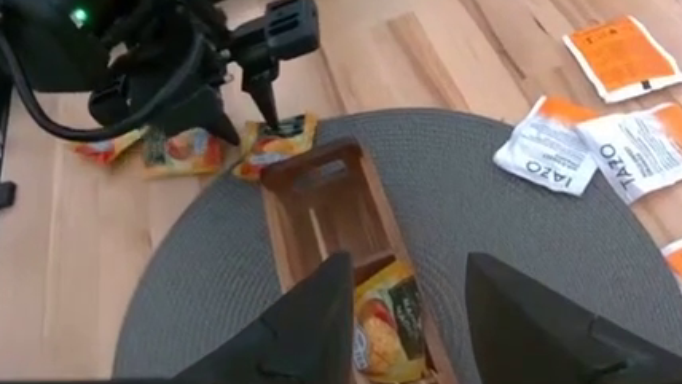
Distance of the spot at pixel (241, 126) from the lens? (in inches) 18.3
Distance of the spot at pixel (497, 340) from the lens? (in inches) 3.4
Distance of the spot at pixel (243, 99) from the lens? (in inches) 18.9
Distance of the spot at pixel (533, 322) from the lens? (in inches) 2.9
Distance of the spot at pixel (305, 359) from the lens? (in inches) 2.4
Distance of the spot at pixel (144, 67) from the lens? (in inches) 13.0
